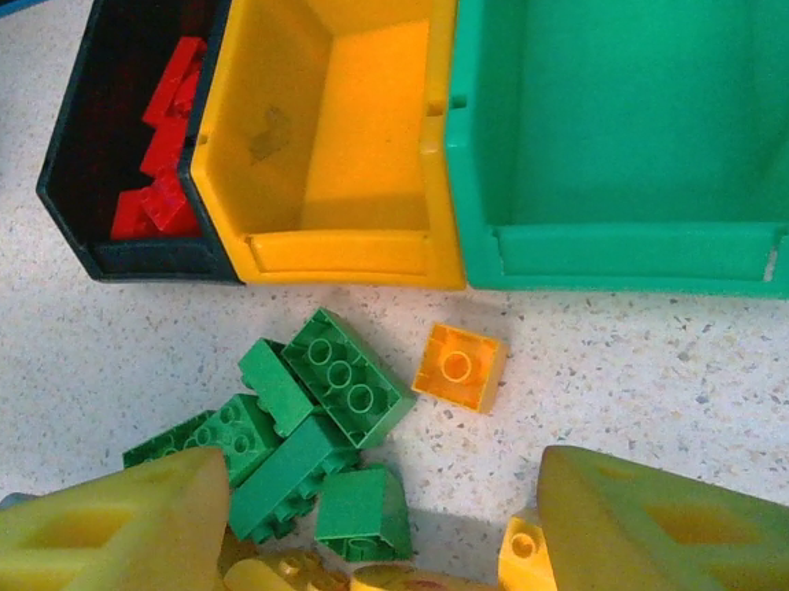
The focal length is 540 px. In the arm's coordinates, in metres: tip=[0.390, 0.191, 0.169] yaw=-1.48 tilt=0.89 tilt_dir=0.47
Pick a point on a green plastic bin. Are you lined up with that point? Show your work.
Green plastic bin: pixel (629, 133)
Where the gripper would land if lowered straight down: (536, 471)
Error right in the image ≈ 0.058 m
Error up in the image ≈ 0.143 m
Image right, in the arm's axes = (cos(yaw), sin(yaw)) = (cos(-1.48), sin(-1.48)) = (0.091, -0.996)
Image up, in the arm's axes = (-sin(yaw), cos(yaw)) = (0.996, 0.091)
Move = error right × image right + error up × image up = 0.058 × (0.091, -0.996) + 0.143 × (0.996, 0.091) = (0.148, -0.045) m
Goal = tip + move = (0.390, 0.191) + (0.148, -0.045) = (0.538, 0.146) m
Length of the move = √(0.148² + (-0.045)²) = 0.155 m
Lined up (within 0.02 m)? 0.155 ≥ 0.02, so no
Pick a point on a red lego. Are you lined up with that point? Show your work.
Red lego: pixel (190, 50)
Where the gripper would land if lowered straight down: (536, 471)
Error right in the image ≈ -0.185 m
Error up in the image ≈ 0.259 m
Image right, in the arm's axes = (cos(yaw), sin(yaw)) = (cos(-1.48), sin(-1.48)) = (0.091, -0.996)
Image up, in the arm's axes = (-sin(yaw), cos(yaw)) = (0.996, 0.091)
Move = error right × image right + error up × image up = -0.185 × (0.091, -0.996) + 0.259 × (0.996, 0.091) = (0.241, 0.208) m
Goal = tip + move = (0.390, 0.191) + (0.241, 0.208) = (0.631, 0.399) m
Length of the move = √(0.241² + 0.208²) = 0.318 m
Lined up (within 0.02 m)? 0.318 ≥ 0.02, so no
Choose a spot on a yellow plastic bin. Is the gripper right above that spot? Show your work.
Yellow plastic bin: pixel (321, 174)
Where the gripper would land if lowered straight down: (536, 471)
Error right in the image ≈ -0.103 m
Error up in the image ≈ 0.162 m
Image right, in the arm's axes = (cos(yaw), sin(yaw)) = (cos(-1.48), sin(-1.48)) = (0.091, -0.996)
Image up, in the arm's axes = (-sin(yaw), cos(yaw)) = (0.996, 0.091)
Move = error right × image right + error up × image up = -0.103 × (0.091, -0.996) + 0.162 × (0.996, 0.091) = (0.152, 0.117) m
Goal = tip + move = (0.390, 0.191) + (0.152, 0.117) = (0.542, 0.308) m
Length of the move = √(0.152² + 0.117²) = 0.192 m
Lined up (within 0.02 m)? 0.192 ≥ 0.02, so no
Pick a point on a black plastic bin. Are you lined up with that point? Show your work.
Black plastic bin: pixel (142, 15)
Where the gripper would land if lowered straight down: (536, 471)
Error right in the image ≈ -0.204 m
Error up in the image ≈ 0.273 m
Image right, in the arm's axes = (cos(yaw), sin(yaw)) = (cos(-1.48), sin(-1.48)) = (0.091, -0.996)
Image up, in the arm's axes = (-sin(yaw), cos(yaw)) = (0.996, 0.091)
Move = error right × image right + error up × image up = -0.204 × (0.091, -0.996) + 0.273 × (0.996, 0.091) = (0.253, 0.228) m
Goal = tip + move = (0.390, 0.191) + (0.253, 0.228) = (0.643, 0.419) m
Length of the move = √(0.253² + 0.228²) = 0.341 m
Lined up (within 0.02 m)? 0.341 ≥ 0.02, so no
